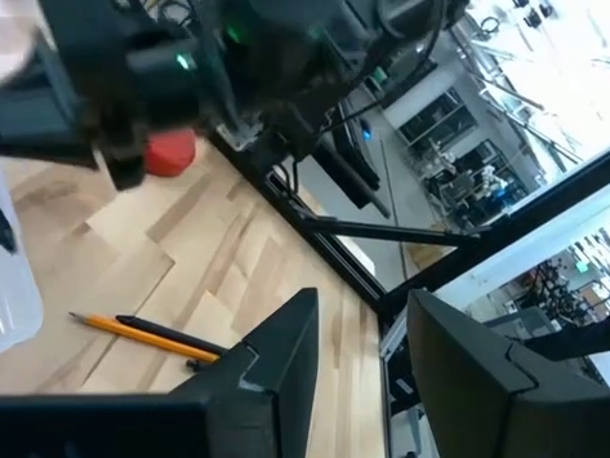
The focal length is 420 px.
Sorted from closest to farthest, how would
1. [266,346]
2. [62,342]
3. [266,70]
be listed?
[266,346] → [266,70] → [62,342]

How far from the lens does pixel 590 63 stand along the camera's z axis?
4.312m

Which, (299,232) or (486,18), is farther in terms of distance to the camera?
(486,18)

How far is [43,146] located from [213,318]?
0.254 metres

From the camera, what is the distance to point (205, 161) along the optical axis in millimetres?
641

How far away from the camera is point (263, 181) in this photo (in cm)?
72.4

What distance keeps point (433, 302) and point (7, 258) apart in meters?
0.300

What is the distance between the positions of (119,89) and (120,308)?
0.721 ft

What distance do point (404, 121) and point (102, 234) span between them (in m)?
4.906

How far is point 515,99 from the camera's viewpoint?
182.70 inches

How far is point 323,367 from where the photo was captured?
0.555 m

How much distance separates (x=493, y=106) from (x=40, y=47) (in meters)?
5.146

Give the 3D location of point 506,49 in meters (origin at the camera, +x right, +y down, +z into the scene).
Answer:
(2.301, -2.048, 4.654)

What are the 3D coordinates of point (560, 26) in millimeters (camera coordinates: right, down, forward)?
(2767, -2194, 4373)

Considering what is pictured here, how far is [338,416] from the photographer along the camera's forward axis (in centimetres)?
51.3

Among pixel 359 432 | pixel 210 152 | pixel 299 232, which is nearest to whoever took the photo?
pixel 359 432

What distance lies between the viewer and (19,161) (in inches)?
14.32

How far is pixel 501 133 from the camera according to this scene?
466.1 centimetres

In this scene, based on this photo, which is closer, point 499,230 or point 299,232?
point 499,230

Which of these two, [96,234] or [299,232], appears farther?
[299,232]

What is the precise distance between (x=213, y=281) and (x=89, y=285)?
6.10 inches

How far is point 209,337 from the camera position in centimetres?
42.3

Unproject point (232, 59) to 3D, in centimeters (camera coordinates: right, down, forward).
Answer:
(-4.3, -10.0, 25.1)
